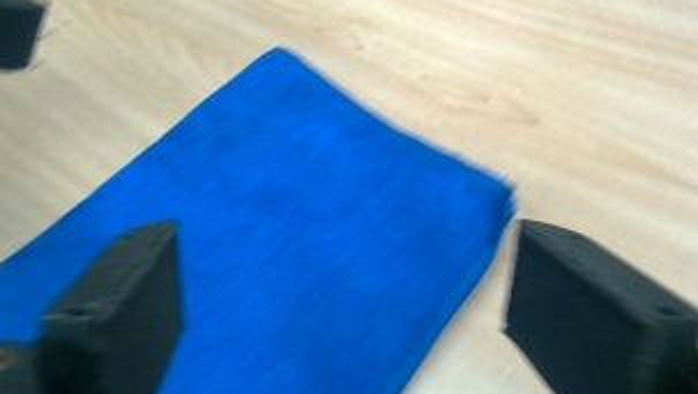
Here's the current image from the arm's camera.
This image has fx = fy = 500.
Input: Depth to the blue cloth near column 277, row 277, please. Use centimeters. Leave out the unit.
Output: 19.4
Input: Depth to the spot at column 67, row 206, please. Use centimeters. Leave out the unit.
Output: 21.6
Input: Depth to the spot at column 478, row 88, please. Use centimeters. Leave out the unit.
Output: 26.0
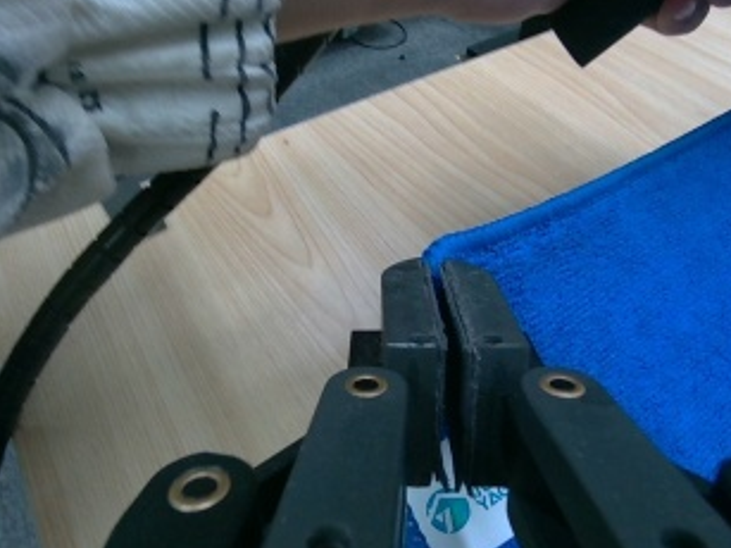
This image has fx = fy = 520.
Input: Depth to the spot at column 679, row 115, please. Use centimeters. Leave out the unit.
Output: 31.1
Input: Depth to the spot at column 175, row 391, please. Use centimeters. Leave out the unit.
Output: 20.1
Input: Depth to the spot at column 603, row 518, please. Use centimeters. Leave out the unit.
Output: 4.7
